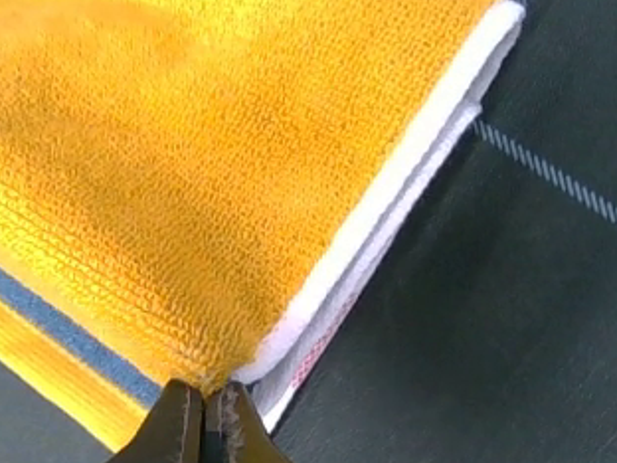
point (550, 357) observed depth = 0.180 m
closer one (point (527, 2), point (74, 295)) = Point (74, 295)
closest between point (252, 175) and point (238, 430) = Point (238, 430)
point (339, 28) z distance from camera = 0.166 m
